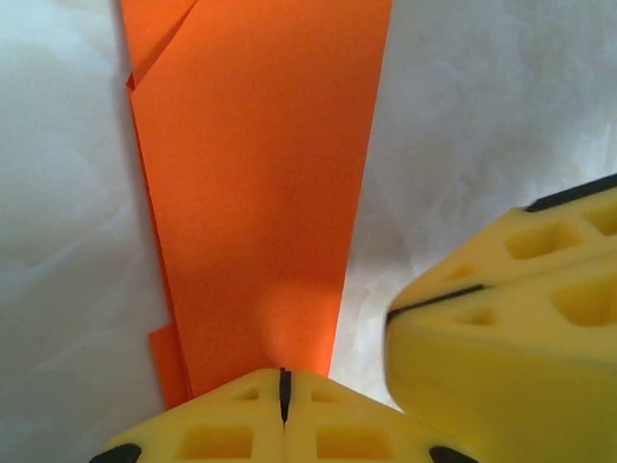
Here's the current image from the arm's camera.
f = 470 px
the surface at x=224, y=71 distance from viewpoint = 8.5cm
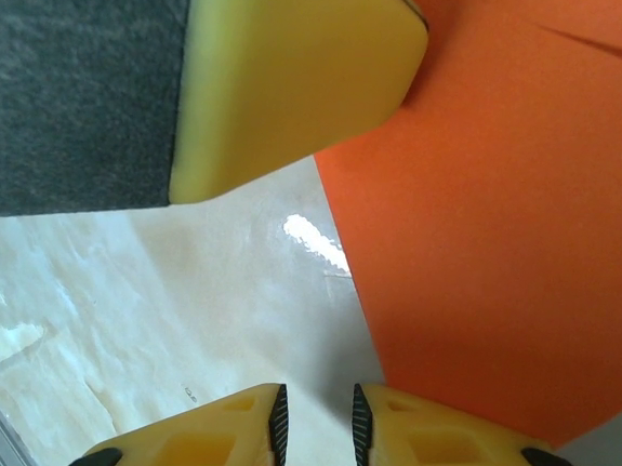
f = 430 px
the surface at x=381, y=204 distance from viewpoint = 8.1cm
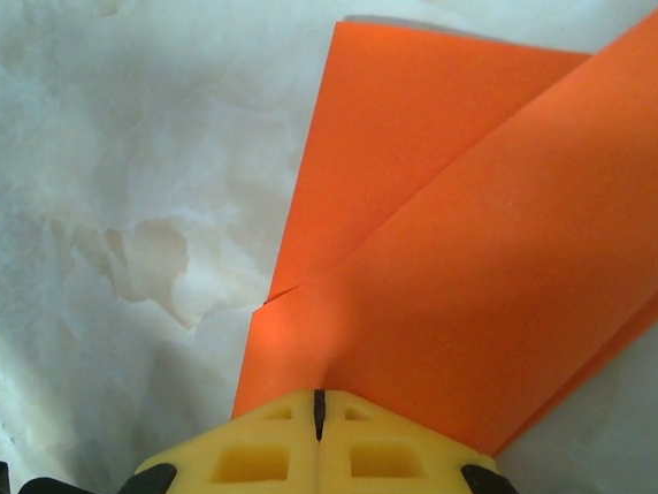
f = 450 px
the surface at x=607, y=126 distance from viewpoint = 6.4cm
